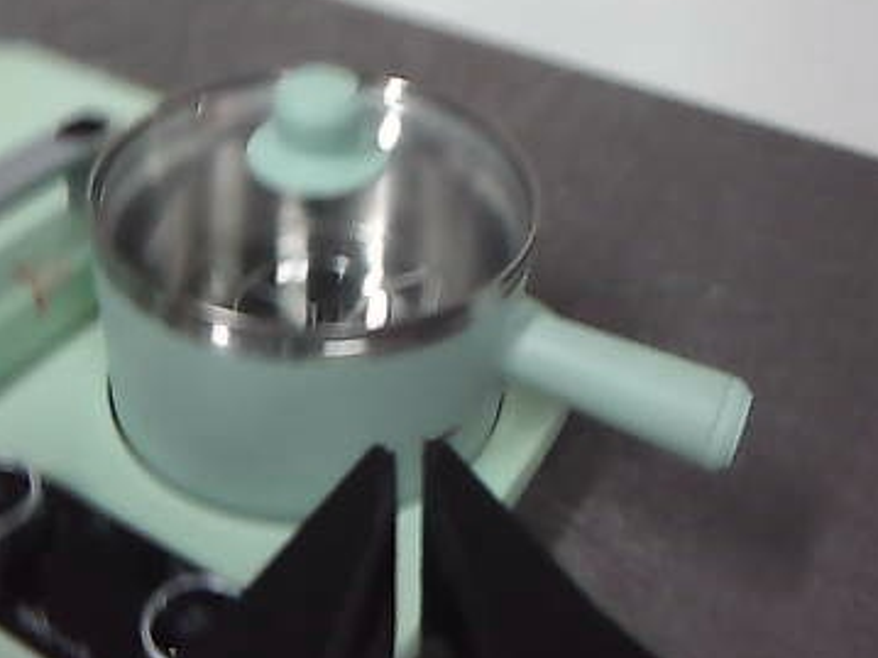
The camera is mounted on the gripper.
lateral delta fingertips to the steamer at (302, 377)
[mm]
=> Left 32 mm.
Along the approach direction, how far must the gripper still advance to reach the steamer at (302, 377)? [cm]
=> 19.2 cm.
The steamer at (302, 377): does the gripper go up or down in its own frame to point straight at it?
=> Down.
